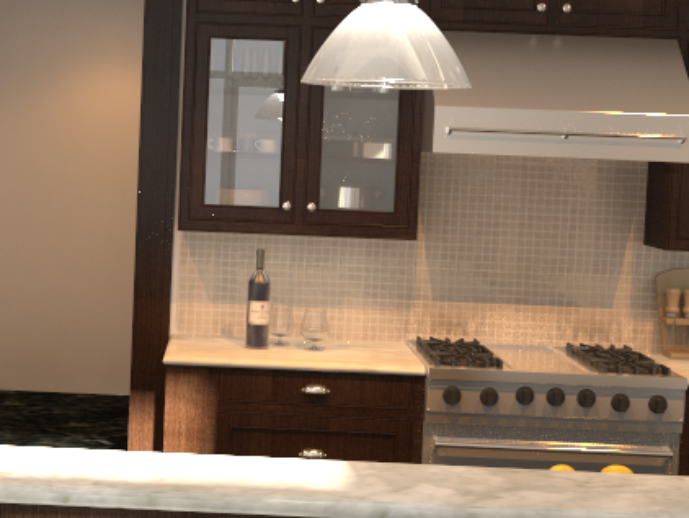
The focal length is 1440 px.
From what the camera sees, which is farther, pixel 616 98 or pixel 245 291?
pixel 245 291

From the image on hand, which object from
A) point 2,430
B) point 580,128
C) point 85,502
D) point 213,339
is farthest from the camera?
point 2,430

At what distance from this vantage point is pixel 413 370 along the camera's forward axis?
521cm

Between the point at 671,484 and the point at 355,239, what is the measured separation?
311 centimetres

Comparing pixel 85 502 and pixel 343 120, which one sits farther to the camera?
pixel 343 120

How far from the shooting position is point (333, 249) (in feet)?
19.0

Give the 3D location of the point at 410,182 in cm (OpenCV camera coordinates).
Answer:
(24, -29, 548)

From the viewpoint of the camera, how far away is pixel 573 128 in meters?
5.21

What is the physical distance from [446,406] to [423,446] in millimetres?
174

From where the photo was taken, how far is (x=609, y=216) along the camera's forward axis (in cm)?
585

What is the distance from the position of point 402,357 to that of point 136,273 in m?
1.13

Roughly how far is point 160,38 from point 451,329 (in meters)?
1.64

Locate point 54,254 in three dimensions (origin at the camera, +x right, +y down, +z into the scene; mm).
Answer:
(-1873, -30, 9194)

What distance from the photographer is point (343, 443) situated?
206 inches

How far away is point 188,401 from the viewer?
5.17 metres

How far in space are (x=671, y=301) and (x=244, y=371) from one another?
1.74 metres

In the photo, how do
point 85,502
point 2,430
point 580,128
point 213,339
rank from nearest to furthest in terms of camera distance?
point 85,502
point 580,128
point 213,339
point 2,430

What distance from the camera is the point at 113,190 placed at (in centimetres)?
919

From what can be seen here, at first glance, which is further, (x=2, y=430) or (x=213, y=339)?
(x=2, y=430)

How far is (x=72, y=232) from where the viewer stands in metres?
9.19

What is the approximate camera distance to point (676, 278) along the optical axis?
583 centimetres

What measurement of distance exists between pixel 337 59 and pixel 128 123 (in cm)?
672

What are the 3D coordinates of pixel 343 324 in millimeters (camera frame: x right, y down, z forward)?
(-8, 259, 5803)
